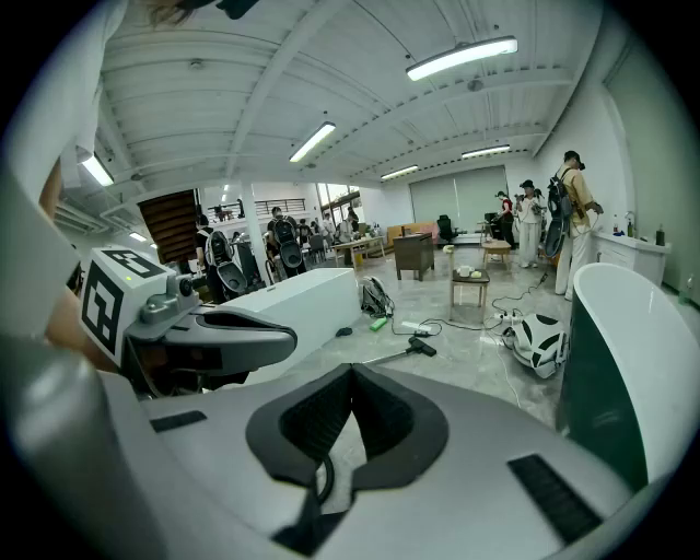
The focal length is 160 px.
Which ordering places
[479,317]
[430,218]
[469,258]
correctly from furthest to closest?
[430,218], [469,258], [479,317]

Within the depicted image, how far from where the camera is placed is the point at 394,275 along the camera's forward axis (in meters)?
3.342

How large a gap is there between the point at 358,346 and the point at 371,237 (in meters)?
3.207

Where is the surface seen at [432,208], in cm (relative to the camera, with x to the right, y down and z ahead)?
(288.4, -258.1, 531.9)

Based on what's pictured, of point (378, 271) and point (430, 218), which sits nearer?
point (378, 271)

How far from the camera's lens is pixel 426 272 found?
306.9cm

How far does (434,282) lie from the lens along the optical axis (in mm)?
2517

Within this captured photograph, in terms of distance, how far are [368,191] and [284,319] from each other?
6.102 m

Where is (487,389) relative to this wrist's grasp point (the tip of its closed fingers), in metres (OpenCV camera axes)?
(0.806, 0.598, 0.598)

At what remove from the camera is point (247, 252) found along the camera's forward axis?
355.2cm

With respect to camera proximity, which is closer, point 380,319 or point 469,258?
point 380,319

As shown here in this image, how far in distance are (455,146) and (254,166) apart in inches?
184.60

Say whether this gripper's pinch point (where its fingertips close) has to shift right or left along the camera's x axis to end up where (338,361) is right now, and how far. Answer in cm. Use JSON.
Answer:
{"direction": "left", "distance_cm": 10.5}

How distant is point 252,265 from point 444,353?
413.2cm

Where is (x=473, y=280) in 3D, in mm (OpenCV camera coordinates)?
(1059, 4, 1261)

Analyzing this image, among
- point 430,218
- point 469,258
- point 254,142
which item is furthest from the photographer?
point 430,218

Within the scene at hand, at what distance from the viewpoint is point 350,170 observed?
4541 mm

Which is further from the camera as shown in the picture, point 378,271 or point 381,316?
point 378,271

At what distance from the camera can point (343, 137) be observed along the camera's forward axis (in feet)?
8.853

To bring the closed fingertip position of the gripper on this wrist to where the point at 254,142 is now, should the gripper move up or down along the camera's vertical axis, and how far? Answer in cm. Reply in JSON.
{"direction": "up", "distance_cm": 247.1}

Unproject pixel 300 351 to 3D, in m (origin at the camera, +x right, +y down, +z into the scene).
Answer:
(-0.454, 0.625, 1.339)

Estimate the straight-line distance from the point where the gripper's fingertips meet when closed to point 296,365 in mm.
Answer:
1439

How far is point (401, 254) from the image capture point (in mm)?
2751

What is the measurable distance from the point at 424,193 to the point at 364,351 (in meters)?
5.990

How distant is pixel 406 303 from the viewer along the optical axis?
203.2 centimetres

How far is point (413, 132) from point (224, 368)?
4358 mm

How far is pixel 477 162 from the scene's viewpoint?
376.4 centimetres
